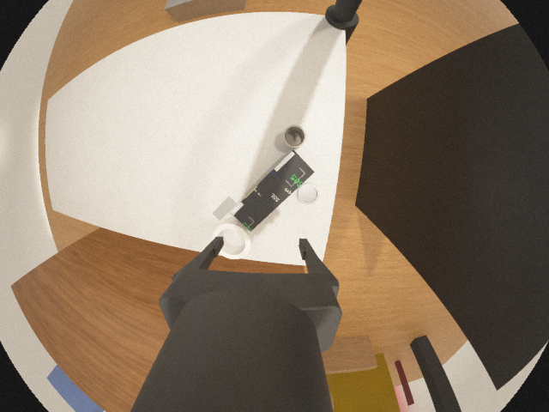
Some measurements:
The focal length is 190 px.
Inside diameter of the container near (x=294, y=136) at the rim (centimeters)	4.1 cm
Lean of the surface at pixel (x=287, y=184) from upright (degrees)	90°
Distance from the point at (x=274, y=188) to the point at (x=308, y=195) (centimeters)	10.3 cm
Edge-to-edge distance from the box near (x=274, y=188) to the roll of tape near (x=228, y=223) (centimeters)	1.7 cm
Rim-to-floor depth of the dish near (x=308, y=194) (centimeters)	1.0 cm
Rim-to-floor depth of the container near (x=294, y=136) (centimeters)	5.0 cm
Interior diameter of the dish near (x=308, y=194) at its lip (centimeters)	4.2 cm
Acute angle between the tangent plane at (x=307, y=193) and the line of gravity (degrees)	89°
